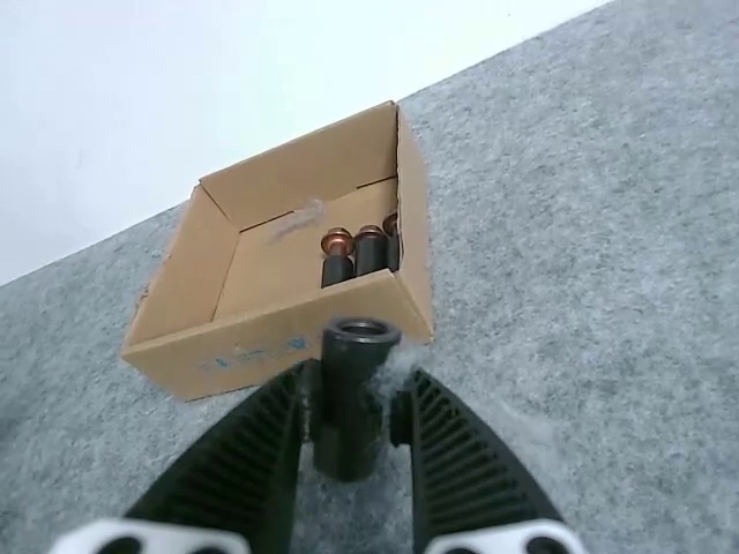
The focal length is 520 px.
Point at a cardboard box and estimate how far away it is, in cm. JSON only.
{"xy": [222, 291], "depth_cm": 34.1}
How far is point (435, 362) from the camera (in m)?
0.229
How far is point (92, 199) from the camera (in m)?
0.465
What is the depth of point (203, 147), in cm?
44.4
